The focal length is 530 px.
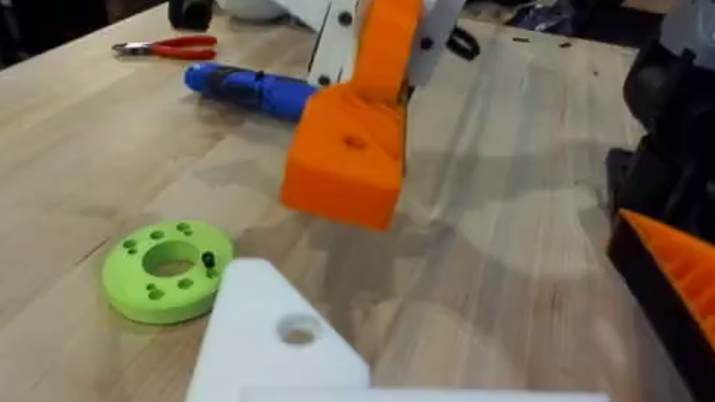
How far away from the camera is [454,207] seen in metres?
0.48

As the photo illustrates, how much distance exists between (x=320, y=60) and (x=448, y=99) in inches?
15.26

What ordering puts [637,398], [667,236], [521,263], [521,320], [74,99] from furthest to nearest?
[74,99] > [521,263] > [521,320] > [637,398] > [667,236]

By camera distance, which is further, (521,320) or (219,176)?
(219,176)

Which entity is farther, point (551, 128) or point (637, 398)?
point (551, 128)

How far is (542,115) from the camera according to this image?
25.35 inches

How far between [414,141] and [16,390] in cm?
40.5

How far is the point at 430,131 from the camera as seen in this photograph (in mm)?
595

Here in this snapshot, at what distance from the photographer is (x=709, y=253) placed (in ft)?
0.58

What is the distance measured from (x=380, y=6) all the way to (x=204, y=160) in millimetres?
345

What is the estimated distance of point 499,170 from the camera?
1.757ft

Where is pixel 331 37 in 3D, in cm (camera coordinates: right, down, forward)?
(-1.5, -9.1, 29.7)

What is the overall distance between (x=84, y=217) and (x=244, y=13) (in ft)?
1.63

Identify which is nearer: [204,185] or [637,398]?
[637,398]

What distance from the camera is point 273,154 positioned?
534 mm

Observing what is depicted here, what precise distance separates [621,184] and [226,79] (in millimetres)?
416

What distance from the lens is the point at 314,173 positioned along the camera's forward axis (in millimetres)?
170

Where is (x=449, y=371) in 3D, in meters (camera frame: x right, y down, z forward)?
(0.059, 0.109, 0.339)

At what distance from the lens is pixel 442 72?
2.394 feet

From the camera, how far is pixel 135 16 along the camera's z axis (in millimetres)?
831

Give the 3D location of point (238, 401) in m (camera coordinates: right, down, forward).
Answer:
(-0.025, 0.042, 0.112)

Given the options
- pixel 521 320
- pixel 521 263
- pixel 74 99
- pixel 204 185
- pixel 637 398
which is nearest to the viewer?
pixel 637 398

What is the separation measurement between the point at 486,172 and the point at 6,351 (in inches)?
16.38
